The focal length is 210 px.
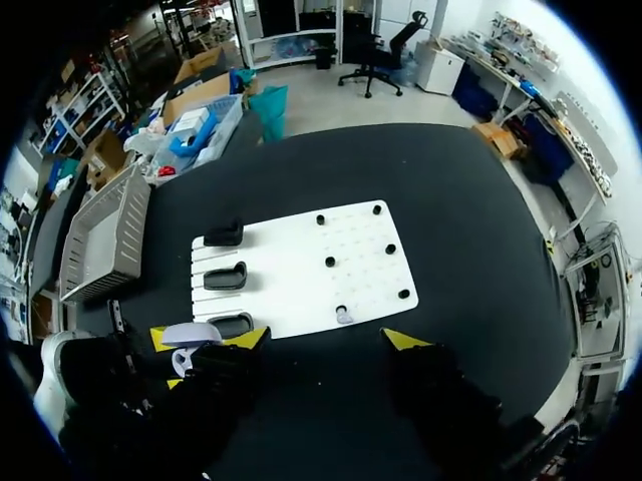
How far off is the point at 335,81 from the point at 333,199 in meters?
2.371

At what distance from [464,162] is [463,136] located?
11.5cm

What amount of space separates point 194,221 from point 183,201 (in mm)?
64

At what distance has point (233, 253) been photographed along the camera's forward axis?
0.273 metres

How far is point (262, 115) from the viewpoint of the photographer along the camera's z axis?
1038mm

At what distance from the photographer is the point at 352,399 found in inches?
8.38

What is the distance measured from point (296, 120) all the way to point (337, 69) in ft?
4.529

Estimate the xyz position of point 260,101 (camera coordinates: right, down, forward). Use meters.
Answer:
(-0.375, -0.864, 0.952)

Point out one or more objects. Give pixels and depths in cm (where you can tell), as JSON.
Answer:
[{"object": "small earbud", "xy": [344, 315], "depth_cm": 21.3}, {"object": "white board", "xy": [301, 271], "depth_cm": 26.3}, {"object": "pale lavender earbud case", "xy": [191, 337], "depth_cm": 10.6}, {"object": "grey slatted box", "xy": [104, 235]}]

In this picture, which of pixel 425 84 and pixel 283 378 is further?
pixel 425 84

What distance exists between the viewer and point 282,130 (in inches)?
48.78

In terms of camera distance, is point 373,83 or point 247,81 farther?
point 373,83

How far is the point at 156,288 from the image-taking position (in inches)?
10.43

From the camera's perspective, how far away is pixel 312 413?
8.14 inches

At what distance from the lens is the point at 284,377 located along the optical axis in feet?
0.736

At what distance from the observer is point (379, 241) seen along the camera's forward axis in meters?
0.276

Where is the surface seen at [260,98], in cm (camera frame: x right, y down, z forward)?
(-37.6, -88.5, 94.7)

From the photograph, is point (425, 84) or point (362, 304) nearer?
point (362, 304)
